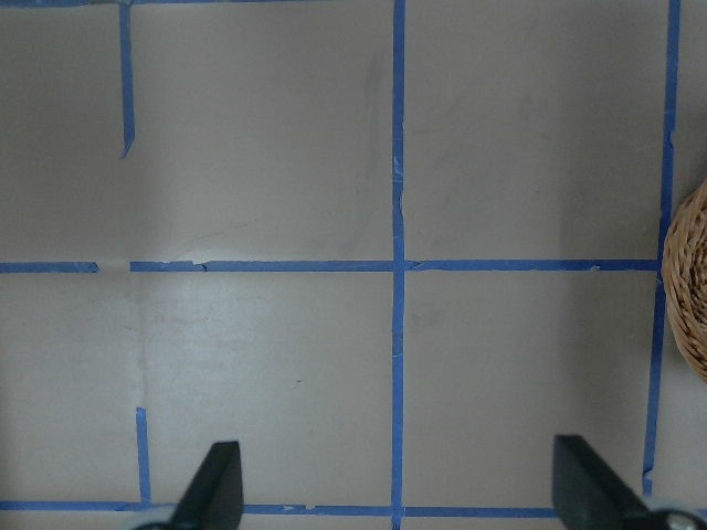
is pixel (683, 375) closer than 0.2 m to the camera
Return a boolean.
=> False
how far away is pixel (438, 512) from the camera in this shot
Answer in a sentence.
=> Pixel (438, 512) sits about 0.490 m away.
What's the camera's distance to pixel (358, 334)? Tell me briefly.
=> 0.473 m, roughly.
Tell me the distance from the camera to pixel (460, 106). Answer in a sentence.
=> That's 0.446 m.
